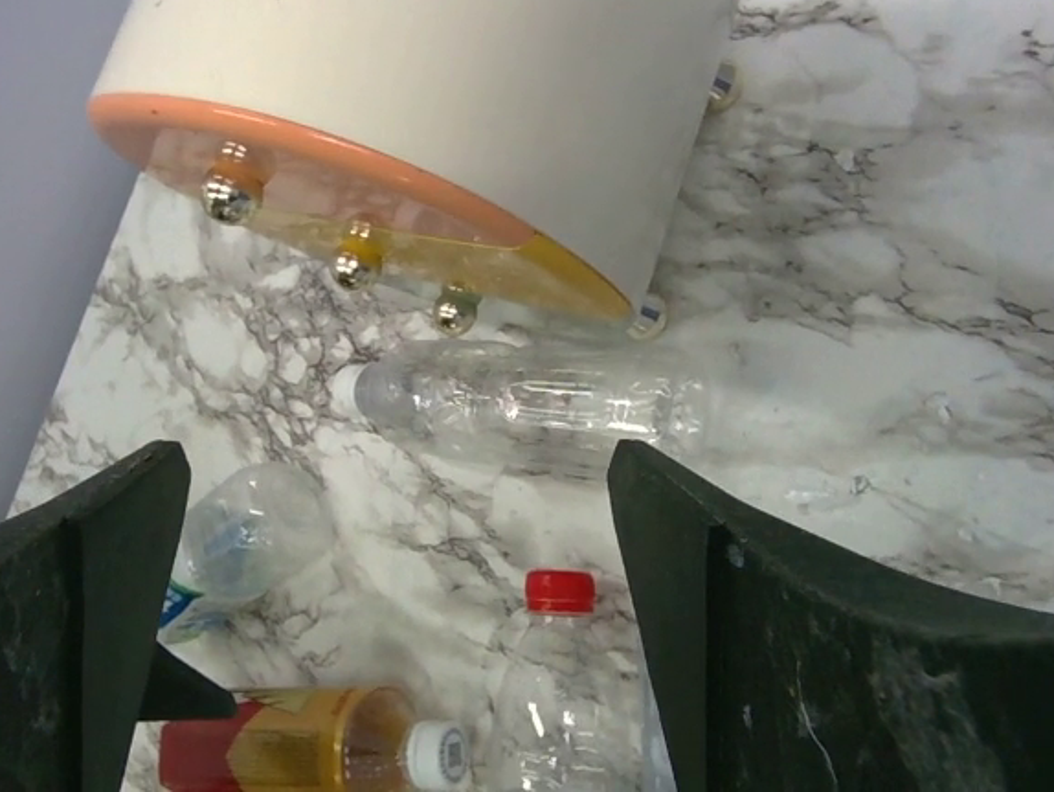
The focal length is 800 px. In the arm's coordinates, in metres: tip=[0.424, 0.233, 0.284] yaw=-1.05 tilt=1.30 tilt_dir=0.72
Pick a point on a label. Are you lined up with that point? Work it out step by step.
Label: pixel (259, 750)
Going straight down, the gripper lands at: (761, 561)
Error right in the image ≈ -0.246 m
Error up in the image ≈ -0.083 m
Image right, in the arm's axes = (cos(yaw), sin(yaw)) = (cos(-1.05), sin(-1.05)) = (0.498, -0.867)
Image up, in the arm's axes = (-sin(yaw), cos(yaw)) = (0.867, 0.498)
Move = error right * image right + error up * image up = -0.246 * (0.498, -0.867) + (-0.083) * (0.867, 0.498) = (-0.194, 0.172) m
Target = tip + move = (0.424, 0.233) + (-0.194, 0.172) = (0.230, 0.405) m
Distance to move = sqrt((-0.194)^2 + 0.172^2) = 0.259 m
Lined up (within 0.02 m)? 0.259 >= 0.02, so no
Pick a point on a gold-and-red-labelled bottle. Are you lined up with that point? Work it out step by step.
Gold-and-red-labelled bottle: pixel (313, 737)
Going straight down, the gripper lands at: (761, 561)
Error right in the image ≈ -0.212 m
Error up in the image ≈ -0.076 m
Image right, in the arm's axes = (cos(yaw), sin(yaw)) = (cos(-1.05), sin(-1.05)) = (0.498, -0.867)
Image up, in the arm's axes = (-sin(yaw), cos(yaw)) = (0.867, 0.498)
Move = error right * image right + error up * image up = -0.212 * (0.498, -0.867) + (-0.076) * (0.867, 0.498) = (-0.171, 0.146) m
Target = tip + move = (0.424, 0.233) + (-0.171, 0.146) = (0.253, 0.379) m
Distance to move = sqrt((-0.171)^2 + 0.146^2) = 0.225 m
Lined up (within 0.02 m)? 0.225 >= 0.02, so no
